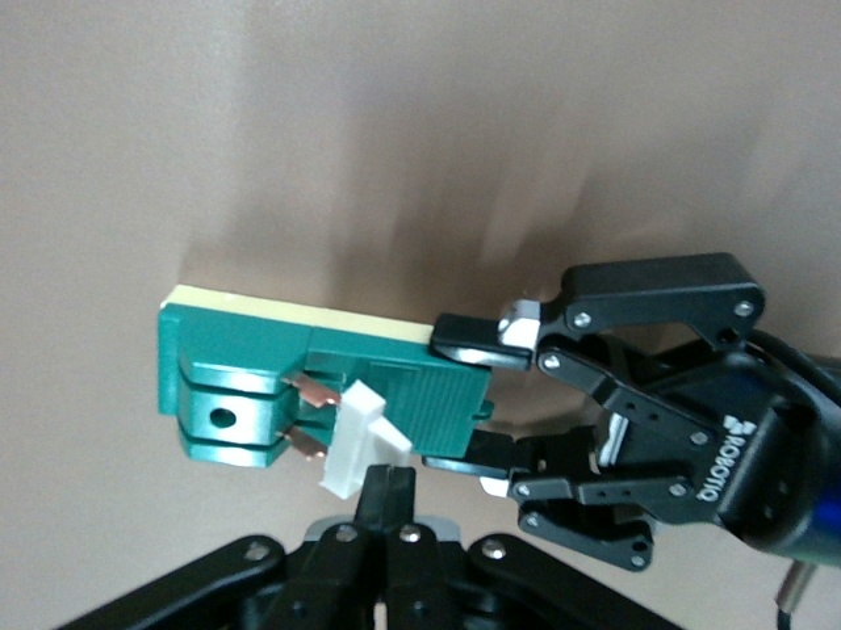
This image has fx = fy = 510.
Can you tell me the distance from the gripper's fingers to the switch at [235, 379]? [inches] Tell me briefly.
Close to 2.5 inches.
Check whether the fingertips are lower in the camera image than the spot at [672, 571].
No.
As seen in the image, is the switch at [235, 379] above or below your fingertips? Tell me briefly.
In the image, the switch at [235, 379] is above the fingertips.
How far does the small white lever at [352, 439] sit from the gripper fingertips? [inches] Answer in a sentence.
Distance is 1.0 inches.
